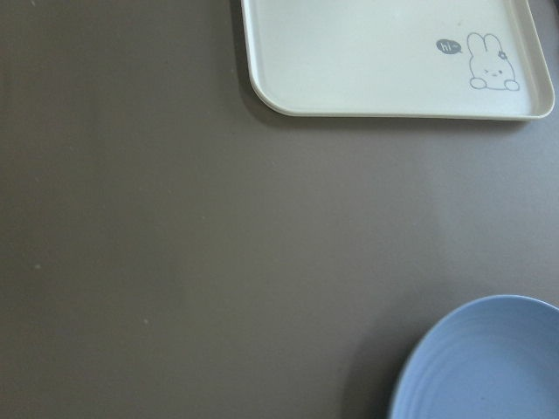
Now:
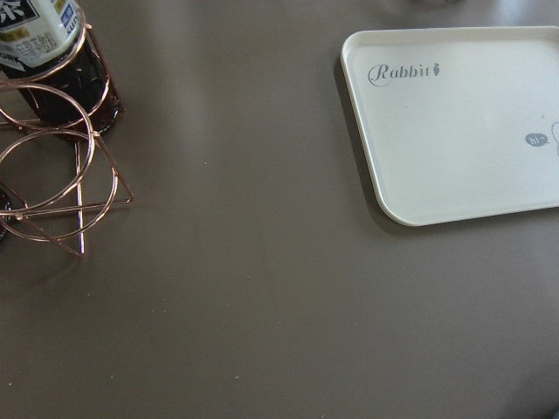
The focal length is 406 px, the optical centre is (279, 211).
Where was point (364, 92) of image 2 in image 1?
out of view
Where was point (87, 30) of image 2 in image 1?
out of view
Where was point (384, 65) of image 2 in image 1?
out of view
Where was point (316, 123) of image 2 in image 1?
out of view
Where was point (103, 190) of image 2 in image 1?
out of view
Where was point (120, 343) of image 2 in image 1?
out of view
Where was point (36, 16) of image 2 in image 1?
out of view
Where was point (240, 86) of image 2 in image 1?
out of view
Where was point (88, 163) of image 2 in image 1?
out of view
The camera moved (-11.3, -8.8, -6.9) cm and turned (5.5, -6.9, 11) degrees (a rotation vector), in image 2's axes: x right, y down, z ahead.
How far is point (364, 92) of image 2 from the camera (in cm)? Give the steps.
Match in image 1: out of view, so can't triangulate
Depth by eye ≈ 42.7 cm
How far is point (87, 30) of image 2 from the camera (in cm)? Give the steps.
Match in image 1: out of view, so can't triangulate
Depth by eye ≈ 27.4 cm
